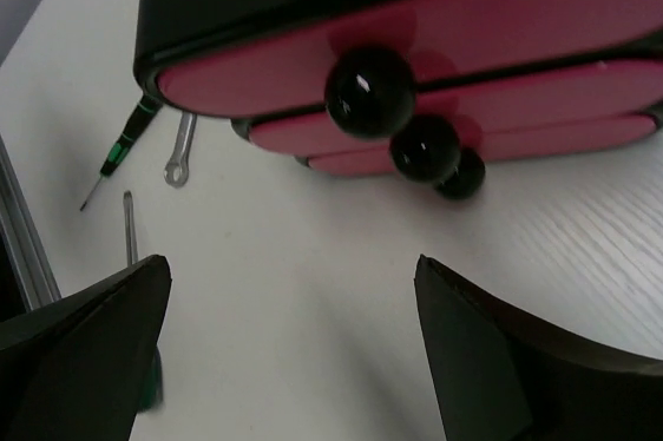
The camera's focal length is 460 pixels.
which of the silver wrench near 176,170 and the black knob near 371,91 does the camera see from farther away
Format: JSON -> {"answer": "silver wrench"}
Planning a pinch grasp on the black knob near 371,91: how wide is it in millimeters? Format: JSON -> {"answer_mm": 28}
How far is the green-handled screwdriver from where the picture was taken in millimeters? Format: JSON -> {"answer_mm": 429}
